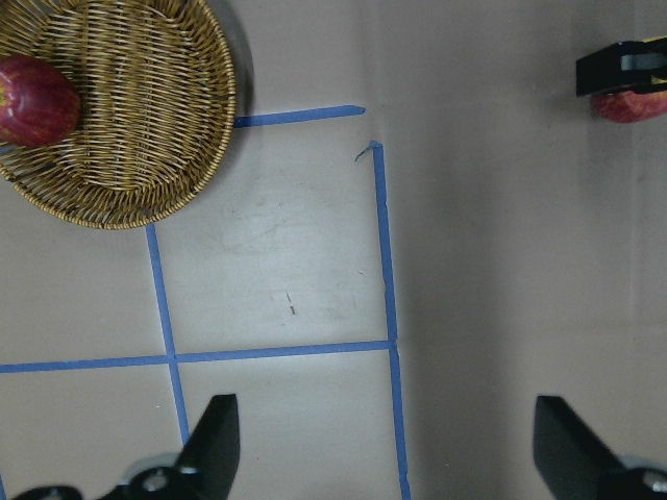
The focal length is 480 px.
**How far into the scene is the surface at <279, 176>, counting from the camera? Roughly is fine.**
47 cm.

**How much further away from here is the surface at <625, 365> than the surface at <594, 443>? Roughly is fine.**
36 cm.

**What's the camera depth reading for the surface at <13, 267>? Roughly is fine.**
50 cm.

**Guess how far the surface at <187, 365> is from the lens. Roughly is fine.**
51 cm.

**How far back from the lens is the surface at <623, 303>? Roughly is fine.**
47 cm.

